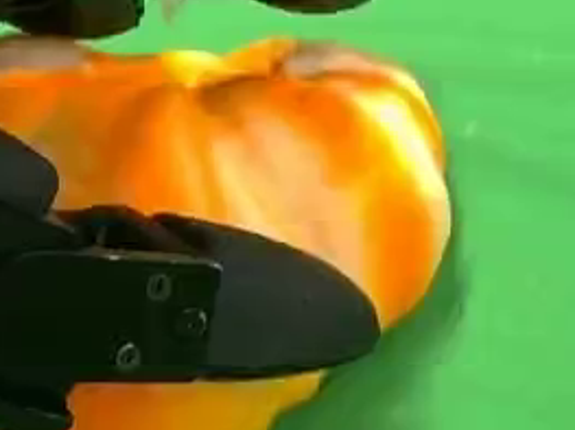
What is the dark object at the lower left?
It is a black gripper finger with screws in it.
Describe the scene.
A black robotic gripper reaches in from the left over a shiny, lumpy orange and yellow object. The object lies on a plain green surface. More dark parts show along the top edge.
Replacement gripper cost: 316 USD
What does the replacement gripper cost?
316 USD
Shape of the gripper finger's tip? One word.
Rounded
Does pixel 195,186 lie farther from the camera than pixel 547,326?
no
